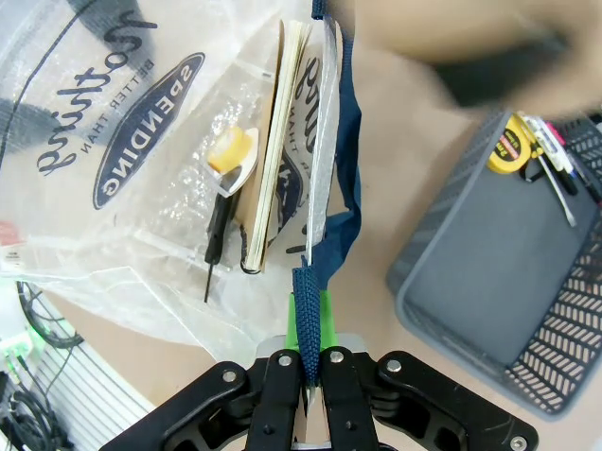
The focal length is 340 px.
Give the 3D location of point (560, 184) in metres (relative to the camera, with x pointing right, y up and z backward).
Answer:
(0.316, 0.051, -0.331)

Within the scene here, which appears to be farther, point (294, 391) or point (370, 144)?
point (370, 144)

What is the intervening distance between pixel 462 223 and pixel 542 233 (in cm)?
11.2

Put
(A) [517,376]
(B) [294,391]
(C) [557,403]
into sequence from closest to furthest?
(B) [294,391] < (C) [557,403] < (A) [517,376]

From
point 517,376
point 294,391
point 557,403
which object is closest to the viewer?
point 294,391

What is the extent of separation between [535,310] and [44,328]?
0.867 m

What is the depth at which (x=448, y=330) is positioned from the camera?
35.5cm

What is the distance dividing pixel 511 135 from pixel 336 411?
0.359m

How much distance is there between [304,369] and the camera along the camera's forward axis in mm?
104

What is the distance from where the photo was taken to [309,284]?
0.410ft

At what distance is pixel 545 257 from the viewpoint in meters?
0.343

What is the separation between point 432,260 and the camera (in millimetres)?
365

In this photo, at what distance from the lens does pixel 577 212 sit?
0.328 m

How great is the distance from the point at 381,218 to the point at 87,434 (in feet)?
2.472

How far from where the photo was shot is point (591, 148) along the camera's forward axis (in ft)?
0.927

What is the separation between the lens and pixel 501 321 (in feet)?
1.154

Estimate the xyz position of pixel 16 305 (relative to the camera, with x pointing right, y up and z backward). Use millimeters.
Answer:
(-627, -173, -554)

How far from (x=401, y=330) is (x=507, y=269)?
148mm

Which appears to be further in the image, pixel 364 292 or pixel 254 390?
pixel 364 292

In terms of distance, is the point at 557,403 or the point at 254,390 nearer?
the point at 254,390

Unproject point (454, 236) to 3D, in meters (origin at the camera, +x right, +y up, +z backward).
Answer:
(0.174, -0.012, -0.363)

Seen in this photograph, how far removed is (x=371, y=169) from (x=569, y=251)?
0.273 metres

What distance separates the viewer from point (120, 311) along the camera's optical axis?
1.260 ft
